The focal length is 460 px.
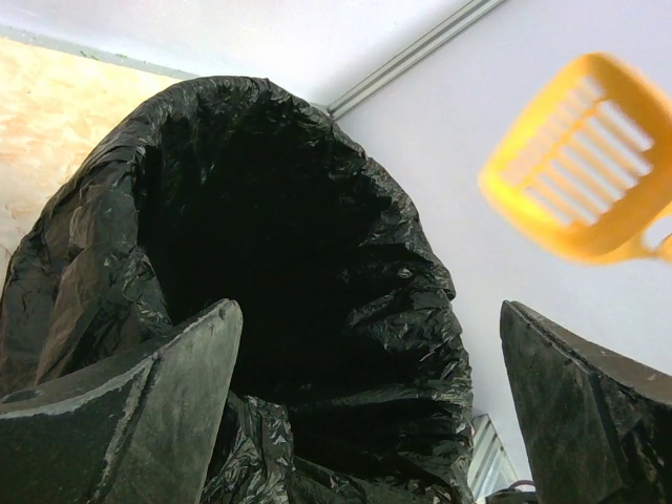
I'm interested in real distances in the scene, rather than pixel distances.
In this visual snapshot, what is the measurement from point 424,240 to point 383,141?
2.246ft

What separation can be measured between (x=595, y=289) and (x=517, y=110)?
0.360 meters

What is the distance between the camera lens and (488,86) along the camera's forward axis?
0.842 meters

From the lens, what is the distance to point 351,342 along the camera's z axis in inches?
12.96

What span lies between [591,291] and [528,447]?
800 mm

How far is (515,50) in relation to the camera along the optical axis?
807mm

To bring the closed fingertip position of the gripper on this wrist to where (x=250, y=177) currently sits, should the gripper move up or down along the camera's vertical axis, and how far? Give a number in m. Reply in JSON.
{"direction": "up", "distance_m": 0.069}

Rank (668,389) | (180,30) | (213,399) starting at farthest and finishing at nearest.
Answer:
(180,30)
(213,399)
(668,389)

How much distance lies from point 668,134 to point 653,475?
0.825ft

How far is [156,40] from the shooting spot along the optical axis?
598mm

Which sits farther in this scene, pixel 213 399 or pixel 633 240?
pixel 633 240

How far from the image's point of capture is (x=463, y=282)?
0.927 m

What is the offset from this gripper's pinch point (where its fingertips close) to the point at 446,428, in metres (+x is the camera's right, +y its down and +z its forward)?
(0.053, 0.082, 0.106)

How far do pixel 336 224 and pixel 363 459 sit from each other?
0.161 m

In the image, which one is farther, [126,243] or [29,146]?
[29,146]

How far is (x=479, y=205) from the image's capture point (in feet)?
2.908

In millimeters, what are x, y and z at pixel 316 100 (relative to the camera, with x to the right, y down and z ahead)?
(-40, -318, 956)

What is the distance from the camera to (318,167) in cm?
31.5

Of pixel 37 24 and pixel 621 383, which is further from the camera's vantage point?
pixel 37 24

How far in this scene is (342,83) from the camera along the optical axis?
0.935 meters

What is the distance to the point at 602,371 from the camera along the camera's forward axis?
0.084m

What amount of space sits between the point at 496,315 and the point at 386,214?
659mm

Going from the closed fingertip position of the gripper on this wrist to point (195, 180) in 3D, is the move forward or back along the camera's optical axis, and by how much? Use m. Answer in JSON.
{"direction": "forward", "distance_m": 0.131}

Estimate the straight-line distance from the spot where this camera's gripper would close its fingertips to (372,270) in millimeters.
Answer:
189

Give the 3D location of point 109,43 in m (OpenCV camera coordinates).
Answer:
(-0.274, -0.254, 0.567)

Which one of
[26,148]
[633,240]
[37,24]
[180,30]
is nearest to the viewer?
[633,240]

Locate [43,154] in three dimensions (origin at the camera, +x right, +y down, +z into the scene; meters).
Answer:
(-0.270, -0.090, 0.436)
